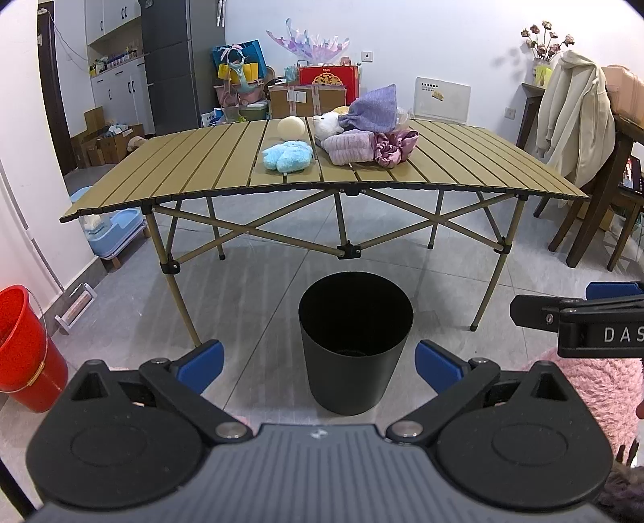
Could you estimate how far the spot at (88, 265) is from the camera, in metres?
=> Maybe 0.950 metres.
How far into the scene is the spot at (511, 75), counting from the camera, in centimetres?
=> Estimated at 161.5 centimetres.
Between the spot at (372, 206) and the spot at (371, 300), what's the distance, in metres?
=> Estimated: 0.867 metres.
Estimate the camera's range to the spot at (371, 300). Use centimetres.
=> About 66.6 centimetres.
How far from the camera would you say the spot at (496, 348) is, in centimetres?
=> Roughly 78.0 centimetres.
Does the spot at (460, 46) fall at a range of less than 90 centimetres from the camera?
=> no
